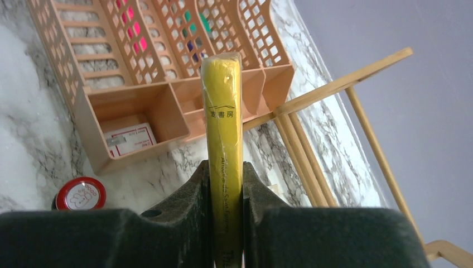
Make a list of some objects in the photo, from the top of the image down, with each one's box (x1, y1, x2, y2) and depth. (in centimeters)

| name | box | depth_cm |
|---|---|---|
| wooden rack | [244, 48, 473, 268] | 35.8 |
| white small box | [104, 123, 156, 157] | 28.0 |
| red round container | [54, 177, 106, 210] | 19.4 |

